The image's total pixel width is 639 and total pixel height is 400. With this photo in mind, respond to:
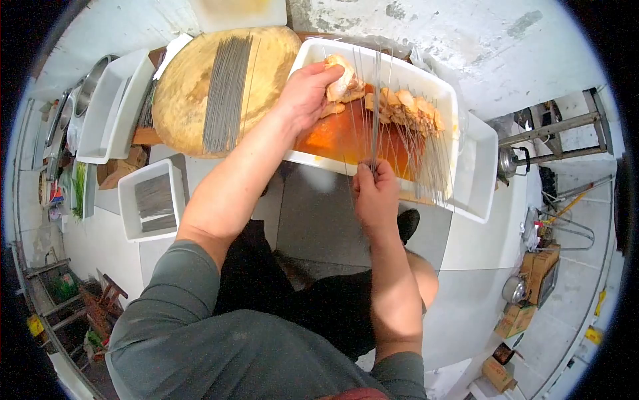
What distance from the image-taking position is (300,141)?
0.496 m

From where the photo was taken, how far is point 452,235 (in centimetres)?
83.9

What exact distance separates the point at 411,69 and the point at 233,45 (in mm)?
482

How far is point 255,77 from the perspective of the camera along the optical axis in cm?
41.7

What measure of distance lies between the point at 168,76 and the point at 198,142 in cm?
29.4

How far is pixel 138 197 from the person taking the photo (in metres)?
0.668

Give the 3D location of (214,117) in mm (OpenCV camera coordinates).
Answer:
(-250, -207, 408)

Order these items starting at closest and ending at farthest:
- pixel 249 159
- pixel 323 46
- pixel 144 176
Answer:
pixel 249 159 < pixel 323 46 < pixel 144 176

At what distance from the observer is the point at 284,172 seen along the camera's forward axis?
31.70 inches

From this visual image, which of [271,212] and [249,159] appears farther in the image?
[271,212]

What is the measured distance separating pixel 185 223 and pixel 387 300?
33.1cm

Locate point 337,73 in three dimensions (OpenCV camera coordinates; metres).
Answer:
(0.026, -0.189, 0.252)

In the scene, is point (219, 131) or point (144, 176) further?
point (144, 176)

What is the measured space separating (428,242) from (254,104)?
85.6 centimetres

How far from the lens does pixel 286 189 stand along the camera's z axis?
0.810m

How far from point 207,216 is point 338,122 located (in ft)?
1.260

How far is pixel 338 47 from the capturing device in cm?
38.5

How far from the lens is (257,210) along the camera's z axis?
2.599 ft

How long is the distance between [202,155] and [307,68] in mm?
309

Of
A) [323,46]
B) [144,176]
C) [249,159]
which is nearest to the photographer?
[249,159]

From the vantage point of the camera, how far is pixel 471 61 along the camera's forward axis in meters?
0.406

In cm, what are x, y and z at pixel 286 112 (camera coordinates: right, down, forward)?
(-4.5, -12.5, 25.9)
